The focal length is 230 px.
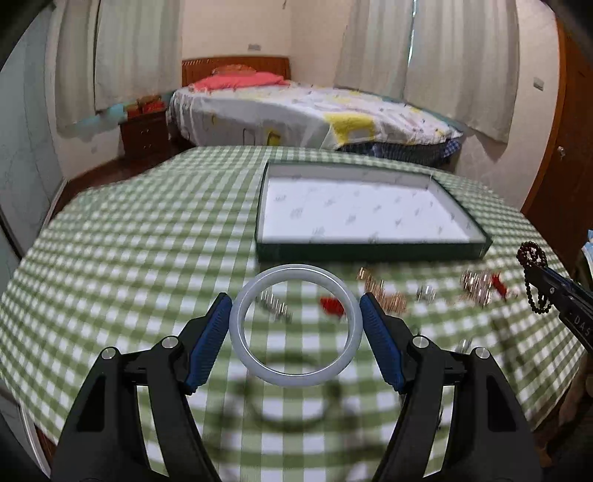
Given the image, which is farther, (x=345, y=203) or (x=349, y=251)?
(x=345, y=203)

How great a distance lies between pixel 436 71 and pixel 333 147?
1.503 m

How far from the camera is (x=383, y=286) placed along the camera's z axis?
0.226 metres

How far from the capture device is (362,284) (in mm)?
228

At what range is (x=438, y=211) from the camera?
0.350 m

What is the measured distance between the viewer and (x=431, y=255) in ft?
0.807

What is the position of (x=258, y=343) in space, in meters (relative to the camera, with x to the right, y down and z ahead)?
(-0.032, 0.086, 0.173)

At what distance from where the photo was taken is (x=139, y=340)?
15.6cm

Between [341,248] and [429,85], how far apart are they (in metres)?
1.852

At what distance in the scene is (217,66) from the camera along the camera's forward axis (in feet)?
5.984

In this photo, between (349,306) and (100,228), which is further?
(100,228)

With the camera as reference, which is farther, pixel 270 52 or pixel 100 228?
pixel 270 52

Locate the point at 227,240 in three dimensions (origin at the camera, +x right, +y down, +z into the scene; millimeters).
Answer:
(-84, 1, 266)

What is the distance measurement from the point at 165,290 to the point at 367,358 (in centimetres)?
20.3

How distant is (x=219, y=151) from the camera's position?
1.817 feet

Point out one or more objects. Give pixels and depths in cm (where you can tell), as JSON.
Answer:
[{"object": "green checked tablecloth", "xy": [130, 260], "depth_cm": 22.7}, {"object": "pale translucent stone-like bangle", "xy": [295, 326]}]

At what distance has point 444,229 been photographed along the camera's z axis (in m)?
0.310

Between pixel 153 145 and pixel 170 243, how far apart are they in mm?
2017
